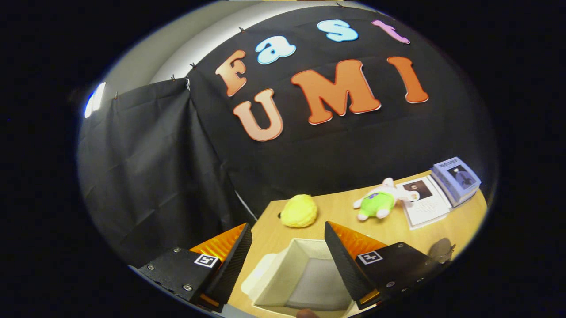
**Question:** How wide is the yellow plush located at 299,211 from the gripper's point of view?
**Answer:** 14.4 centimetres

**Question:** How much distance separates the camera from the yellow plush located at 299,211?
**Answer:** 51.5 centimetres

